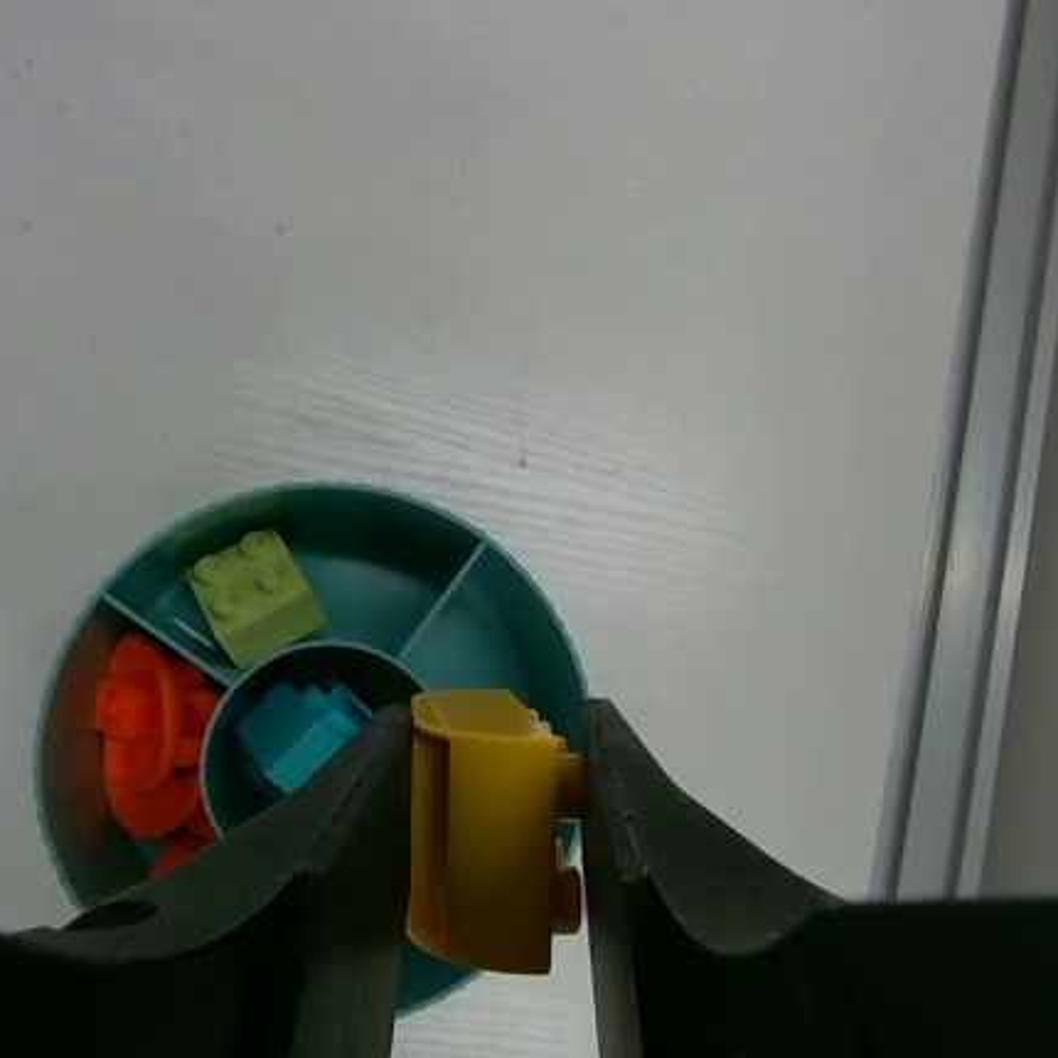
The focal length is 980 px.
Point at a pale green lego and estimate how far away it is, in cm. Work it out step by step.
Location: (252, 591)
Edges: (207, 621), (301, 572)
Size in the image = sqrt((301 - 207)^2 + (621 - 572)^2) = 106 px
True size: about 3.2 cm
Depth = focal length * true size / size in the image = 980 * 3.2 / 106 = 29.6 cm
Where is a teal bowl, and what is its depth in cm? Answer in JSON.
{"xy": [498, 638], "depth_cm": 34.1}
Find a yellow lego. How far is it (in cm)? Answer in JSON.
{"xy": [493, 884], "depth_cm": 13.1}
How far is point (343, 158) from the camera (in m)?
0.365
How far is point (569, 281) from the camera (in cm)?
38.3
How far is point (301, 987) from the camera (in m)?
0.069
